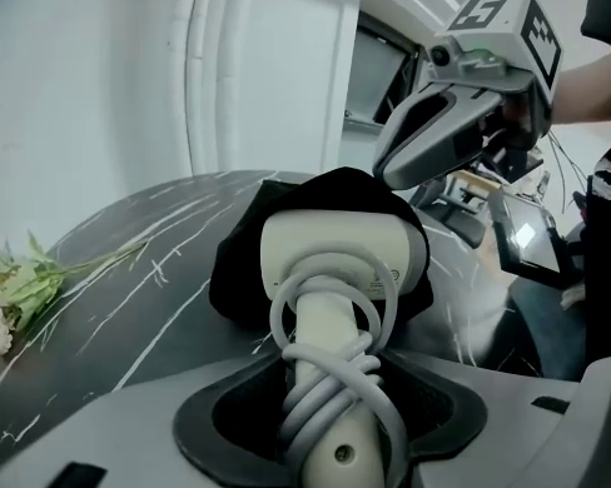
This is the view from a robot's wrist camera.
**what's the gap in depth from the spot at pixel [398, 270] to the spot at pixel [327, 143]**
Around 92.5 cm

**what's the gap in depth from the spot at pixel [386, 132] to the spot at pixel [283, 115]**
Around 70.1 cm

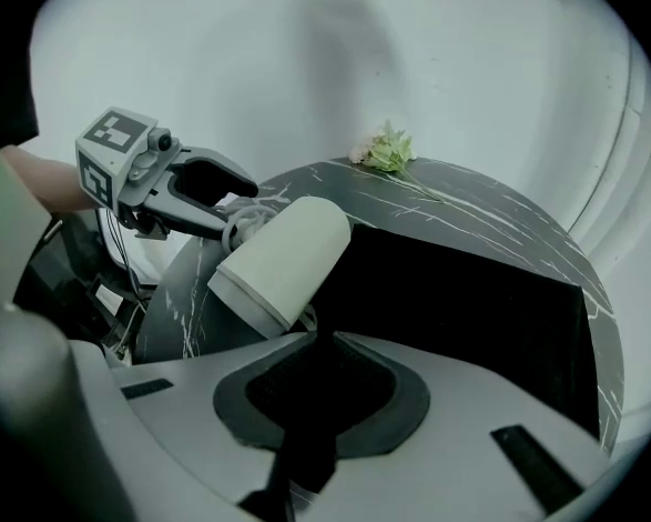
**what's the gap in depth from the spot at pixel [399, 229] to the spot at pixel [358, 174]**
Around 13.3 cm

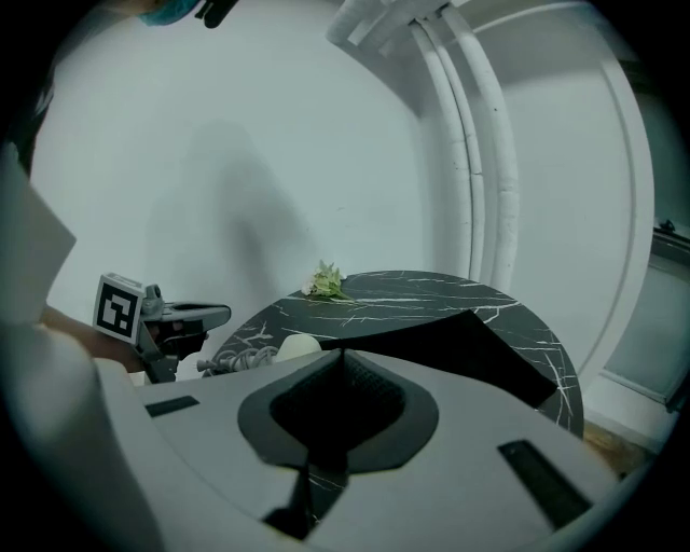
**what's the gap in depth from the spot at pixel [414, 301] to the spot at pixel [494, 272]**
Around 9.3 cm

